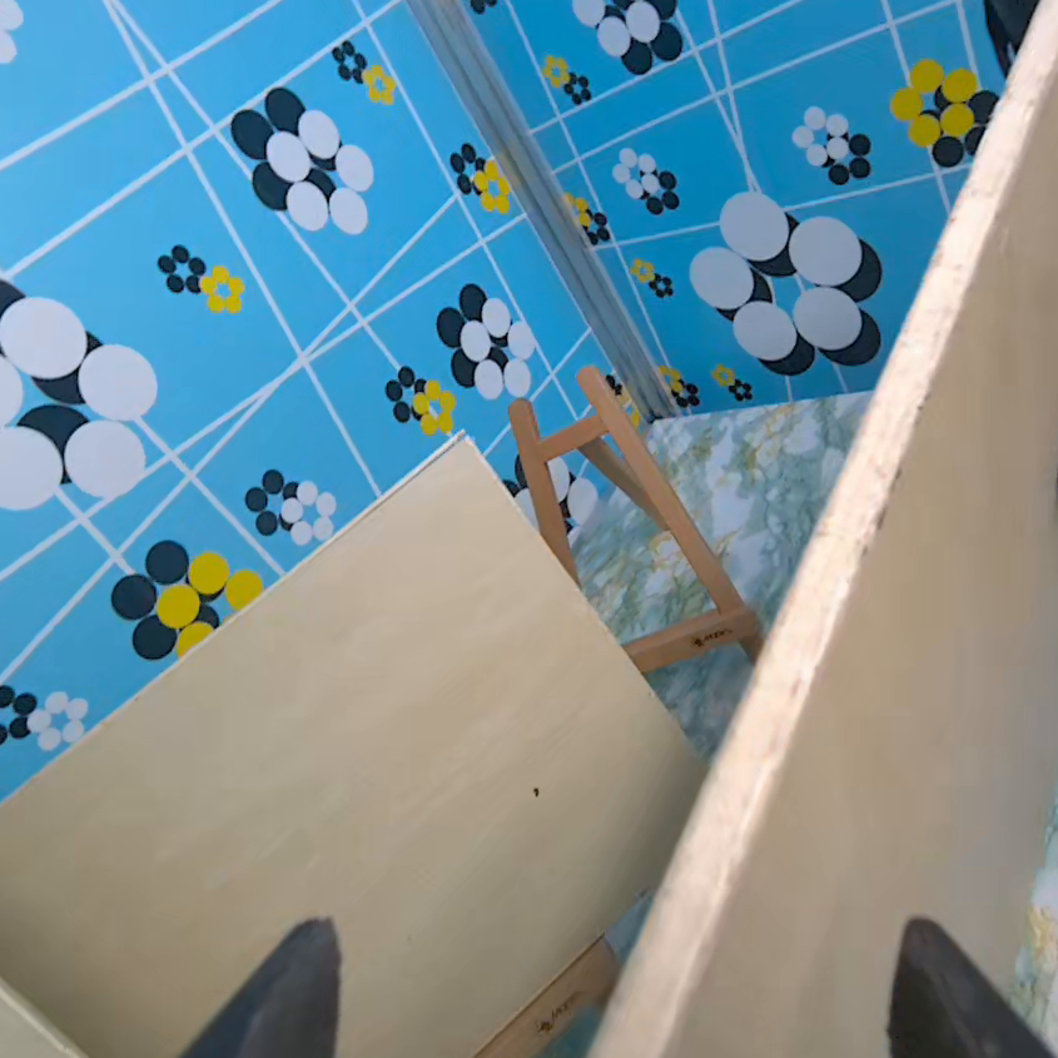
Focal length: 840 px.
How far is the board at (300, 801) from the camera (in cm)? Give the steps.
Actual size: about 30.4 cm
Edge pixels: (184, 658), (493, 1037)
Apparent size = sqrt((493 - 184)^2 + (1037 - 658)^2) = 489 px
Distance = focal length * actual size / apparent size = 840 * 30.4 / 489 = 52.2 cm
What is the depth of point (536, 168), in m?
0.974
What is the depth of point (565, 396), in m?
1.050
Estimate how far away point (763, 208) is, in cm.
88.8
